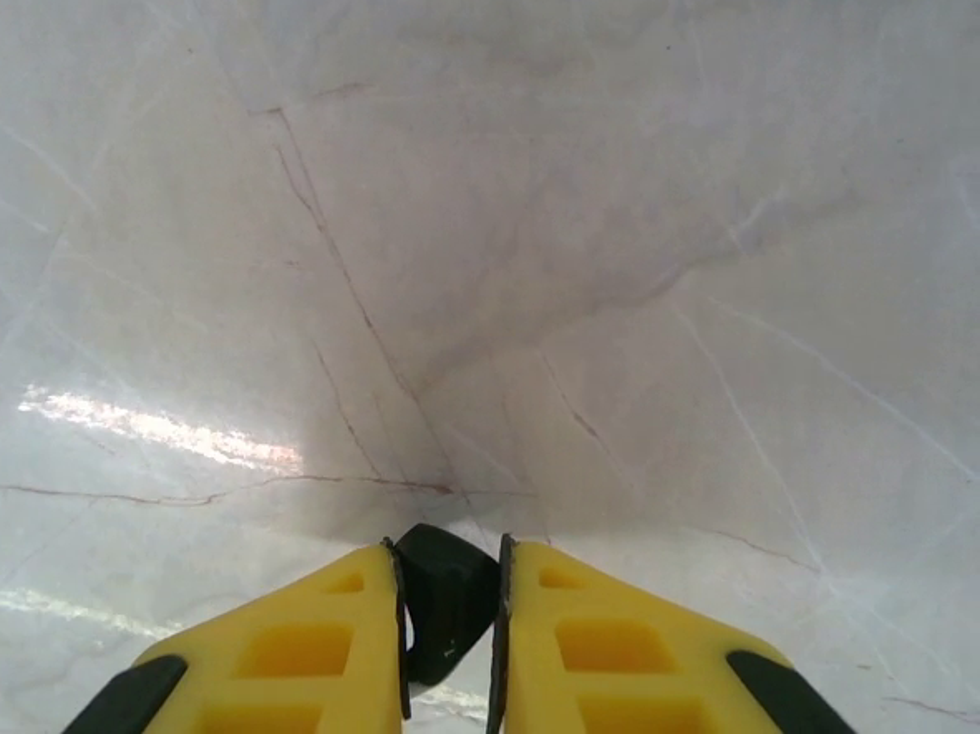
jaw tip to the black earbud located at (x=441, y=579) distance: 0.7 centimetres
